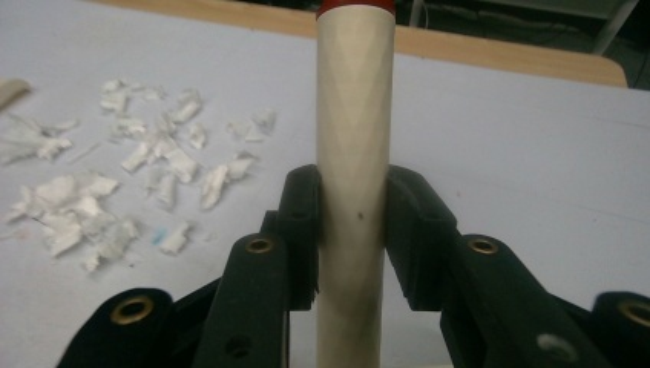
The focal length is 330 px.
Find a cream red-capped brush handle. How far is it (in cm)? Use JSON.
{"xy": [353, 154], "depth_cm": 9.2}
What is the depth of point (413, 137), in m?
0.27
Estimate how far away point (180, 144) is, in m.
0.28
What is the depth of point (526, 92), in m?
0.30
